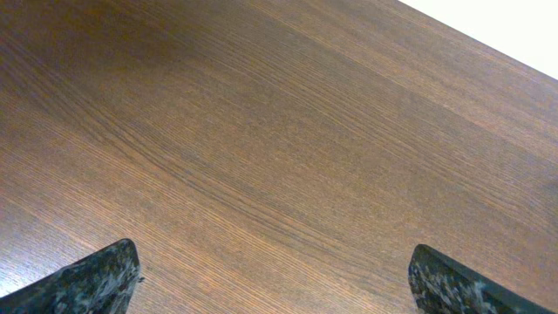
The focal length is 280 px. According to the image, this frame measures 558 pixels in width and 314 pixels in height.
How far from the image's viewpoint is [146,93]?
36.2 cm

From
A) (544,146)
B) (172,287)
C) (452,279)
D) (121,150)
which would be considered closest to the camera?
(452,279)

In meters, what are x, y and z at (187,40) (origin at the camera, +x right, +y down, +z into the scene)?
(-0.129, -0.163, 0.392)

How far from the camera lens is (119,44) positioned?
1.240 feet

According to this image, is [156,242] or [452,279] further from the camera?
[156,242]

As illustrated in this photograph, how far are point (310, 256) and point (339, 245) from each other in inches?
1.46

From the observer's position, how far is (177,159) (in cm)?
34.1

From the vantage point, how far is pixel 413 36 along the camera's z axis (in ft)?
1.44

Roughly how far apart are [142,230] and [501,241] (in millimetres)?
439

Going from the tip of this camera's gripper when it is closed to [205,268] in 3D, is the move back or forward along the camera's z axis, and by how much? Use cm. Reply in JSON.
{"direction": "forward", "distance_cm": 21.4}

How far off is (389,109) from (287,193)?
18.9 cm

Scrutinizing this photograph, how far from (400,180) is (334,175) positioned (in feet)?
0.29

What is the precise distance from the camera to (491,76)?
0.43 metres

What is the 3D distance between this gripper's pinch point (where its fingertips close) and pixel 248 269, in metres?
0.24

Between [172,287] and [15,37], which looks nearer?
[172,287]

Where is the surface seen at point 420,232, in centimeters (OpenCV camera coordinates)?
(17.5, 9.3, 34.9)

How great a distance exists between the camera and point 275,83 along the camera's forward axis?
38.8 centimetres

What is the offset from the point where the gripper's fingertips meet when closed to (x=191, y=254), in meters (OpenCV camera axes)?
(-0.097, 0.073, 0.217)

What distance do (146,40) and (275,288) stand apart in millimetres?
360

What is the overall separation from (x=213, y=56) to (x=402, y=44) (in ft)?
0.94

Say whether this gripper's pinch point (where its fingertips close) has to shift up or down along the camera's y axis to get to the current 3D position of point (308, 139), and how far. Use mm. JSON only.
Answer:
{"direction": "up", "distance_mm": 58}

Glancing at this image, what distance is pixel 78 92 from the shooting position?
13.84 inches

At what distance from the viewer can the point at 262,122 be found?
0.37 meters

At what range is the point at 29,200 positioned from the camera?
308mm

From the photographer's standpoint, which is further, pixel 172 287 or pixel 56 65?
pixel 56 65

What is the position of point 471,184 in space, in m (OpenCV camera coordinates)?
(0.257, 0.036, 0.376)

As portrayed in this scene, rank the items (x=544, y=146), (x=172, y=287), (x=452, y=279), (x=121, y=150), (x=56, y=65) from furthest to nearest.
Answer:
(x=544, y=146) > (x=56, y=65) > (x=121, y=150) > (x=172, y=287) > (x=452, y=279)
